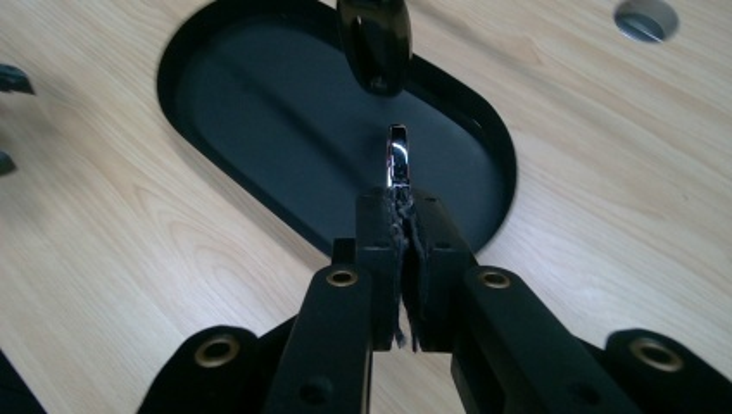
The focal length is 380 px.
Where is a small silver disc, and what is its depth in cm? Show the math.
Location: (646, 18)
Edges: (615, 21), (679, 21)
Apparent size = 679 - 615 = 64 px
True size: about 5.0 cm
Distance = focal length * true size / apparent size = 380 * 5.0 / 64 = 29.7 cm
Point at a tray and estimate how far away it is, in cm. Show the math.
Location: (259, 111)
Edges: (177, 33), (496, 232)
Apparent size = sqrt((496 - 177)^2 + (232 - 33)^2) = 376 px
True size: about 29.7 cm
Distance = focal length * true size / apparent size = 380 * 29.7 / 376 = 30.0 cm
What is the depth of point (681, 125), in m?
0.276
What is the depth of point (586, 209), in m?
0.260
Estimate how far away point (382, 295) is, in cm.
8.0
